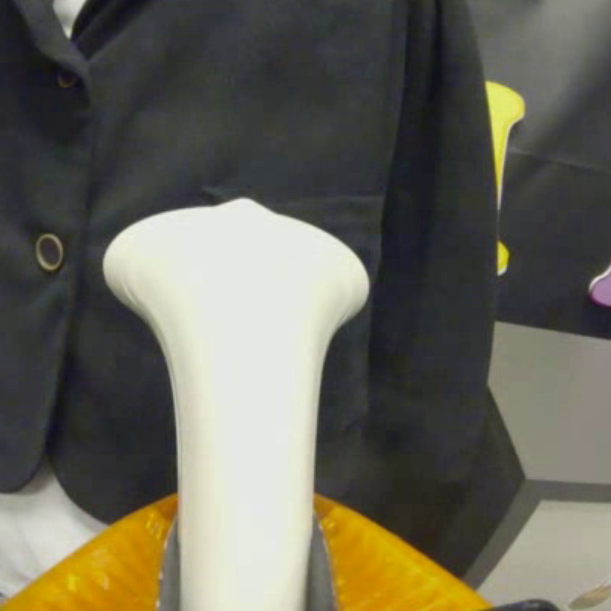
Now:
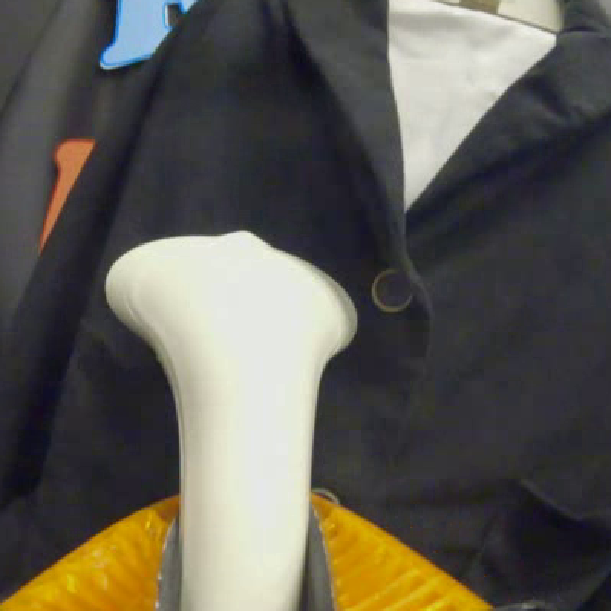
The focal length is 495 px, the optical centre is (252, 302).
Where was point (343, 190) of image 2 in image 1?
[23, 33]
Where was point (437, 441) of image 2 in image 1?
[117, 190]
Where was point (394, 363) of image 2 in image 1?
[71, 138]
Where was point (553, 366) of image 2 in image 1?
[208, 104]
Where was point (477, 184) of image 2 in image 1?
out of view
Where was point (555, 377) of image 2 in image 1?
[212, 112]
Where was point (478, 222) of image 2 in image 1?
[122, 18]
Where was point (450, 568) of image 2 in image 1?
hidden
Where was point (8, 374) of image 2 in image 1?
out of view
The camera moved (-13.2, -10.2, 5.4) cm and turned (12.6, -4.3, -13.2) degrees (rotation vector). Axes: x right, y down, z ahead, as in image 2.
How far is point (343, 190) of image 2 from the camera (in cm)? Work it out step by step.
In image 1: (23, 33)
Lens distortion: too large to triangulate
Estimated depth ≈ 24.3 cm
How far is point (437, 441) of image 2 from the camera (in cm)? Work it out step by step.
In image 1: (117, 190)
Lens distortion: too large to triangulate
Estimated depth ≈ 21.8 cm
